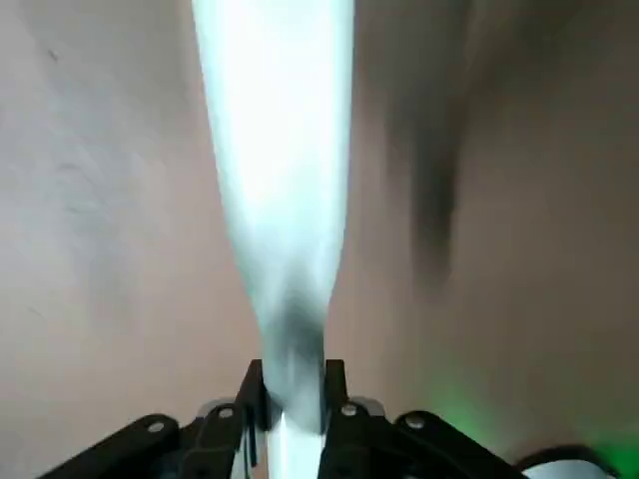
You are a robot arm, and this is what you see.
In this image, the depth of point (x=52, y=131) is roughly 0.23 m.
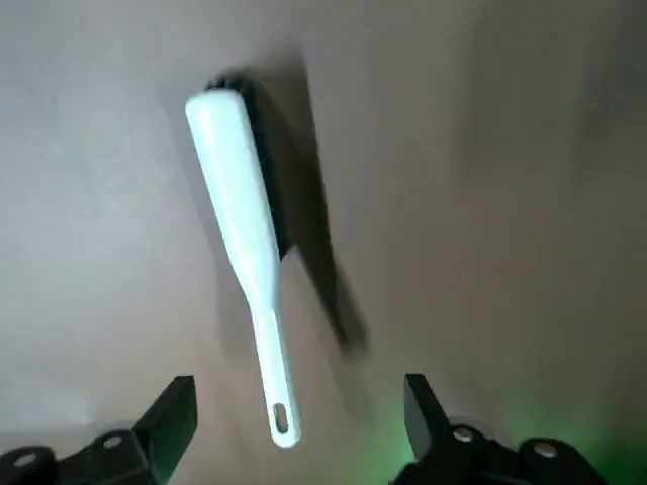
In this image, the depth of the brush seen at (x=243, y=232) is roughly 0.27 m.
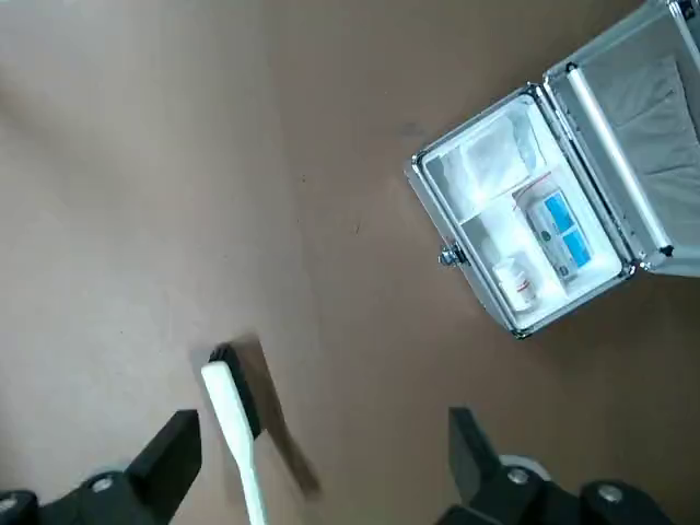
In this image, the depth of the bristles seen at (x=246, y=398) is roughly 0.62 m.
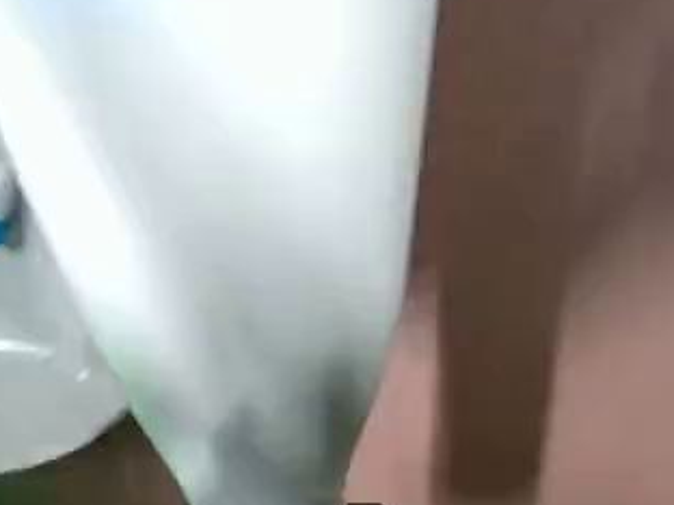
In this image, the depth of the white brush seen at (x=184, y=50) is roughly 0.09 m.
